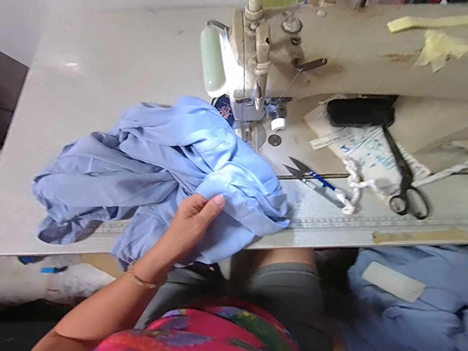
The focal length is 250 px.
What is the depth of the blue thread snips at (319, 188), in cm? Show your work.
Opposite edges: (284, 164), (344, 206)
True span ≈ 12.6 cm
Span in pixels = √((344 − 284)² + (206 − 164)²) = 73 px
Distance = focal length × true span ÷ span in pixels = 250 × 12.6 ÷ 73 = 43.2 cm
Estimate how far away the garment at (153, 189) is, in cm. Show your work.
Opposite edges: (31, 187), (282, 187)
True span ≈ 39.1 cm
Span in pixels = 282 − 31 = 251 px
Distance = focal length × true span ÷ span in pixels = 250 × 39.1 ÷ 251 = 38.9 cm
